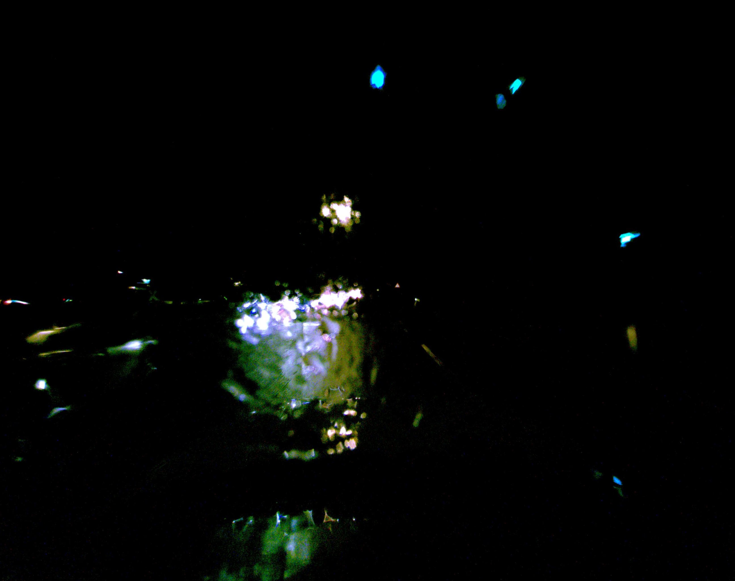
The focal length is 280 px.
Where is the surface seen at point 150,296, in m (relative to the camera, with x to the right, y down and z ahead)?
(-13.33, 0.43, 16.51)

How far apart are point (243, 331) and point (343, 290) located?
45.7 ft

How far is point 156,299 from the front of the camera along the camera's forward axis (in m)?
16.6

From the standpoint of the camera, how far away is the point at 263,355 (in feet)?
23.7

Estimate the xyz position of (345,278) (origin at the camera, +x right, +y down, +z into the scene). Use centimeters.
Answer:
(-253, -94, 2558)

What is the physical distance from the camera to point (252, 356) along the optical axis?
7160mm

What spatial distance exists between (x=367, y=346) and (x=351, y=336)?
2052mm

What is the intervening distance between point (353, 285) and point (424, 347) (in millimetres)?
18003

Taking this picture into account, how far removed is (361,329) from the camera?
39.2ft

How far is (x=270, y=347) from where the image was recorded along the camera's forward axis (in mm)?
8181

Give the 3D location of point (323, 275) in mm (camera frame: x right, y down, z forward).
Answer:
(-4482, -1255, 25312)

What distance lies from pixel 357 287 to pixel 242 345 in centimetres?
1744

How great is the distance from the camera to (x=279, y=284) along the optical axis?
17.4 metres

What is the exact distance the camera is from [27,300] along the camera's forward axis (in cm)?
3327

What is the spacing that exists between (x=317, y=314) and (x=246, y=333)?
8.11m

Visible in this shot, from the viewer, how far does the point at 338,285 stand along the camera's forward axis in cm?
2548

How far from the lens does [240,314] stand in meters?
23.0
